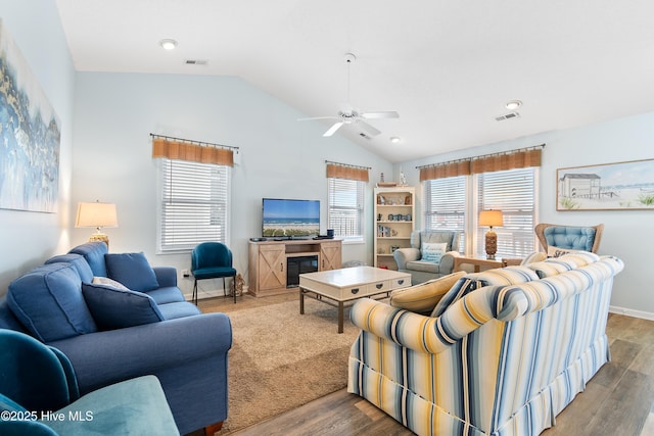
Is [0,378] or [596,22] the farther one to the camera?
[596,22]

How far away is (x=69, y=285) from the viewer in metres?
1.44

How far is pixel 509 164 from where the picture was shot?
15.7 feet

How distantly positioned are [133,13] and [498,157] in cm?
503

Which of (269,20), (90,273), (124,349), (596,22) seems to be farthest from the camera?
(269,20)

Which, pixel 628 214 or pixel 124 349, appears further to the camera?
pixel 628 214

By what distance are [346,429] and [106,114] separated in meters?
4.34

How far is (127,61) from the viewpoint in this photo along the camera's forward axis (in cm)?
368

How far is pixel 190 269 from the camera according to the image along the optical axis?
4383mm

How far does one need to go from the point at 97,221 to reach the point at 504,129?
17.7ft

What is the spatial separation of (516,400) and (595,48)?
3.21 metres

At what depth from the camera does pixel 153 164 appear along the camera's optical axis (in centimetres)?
416

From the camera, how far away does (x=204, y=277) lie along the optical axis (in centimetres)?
399

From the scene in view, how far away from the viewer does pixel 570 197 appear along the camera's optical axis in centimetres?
420

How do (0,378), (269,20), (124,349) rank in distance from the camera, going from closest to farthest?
(0,378) < (124,349) < (269,20)

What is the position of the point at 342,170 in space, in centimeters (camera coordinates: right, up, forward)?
(31, 93, 595)

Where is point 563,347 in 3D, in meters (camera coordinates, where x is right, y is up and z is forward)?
(1.37, -0.75, 1.79)

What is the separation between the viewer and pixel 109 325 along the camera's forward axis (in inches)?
60.3

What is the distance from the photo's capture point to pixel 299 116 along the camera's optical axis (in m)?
5.47

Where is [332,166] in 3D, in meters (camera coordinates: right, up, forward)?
(0.11, 0.96, 5.82)

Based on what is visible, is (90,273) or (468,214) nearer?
(90,273)

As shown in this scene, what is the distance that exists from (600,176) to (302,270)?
14.1ft

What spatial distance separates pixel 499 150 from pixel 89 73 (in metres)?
5.85
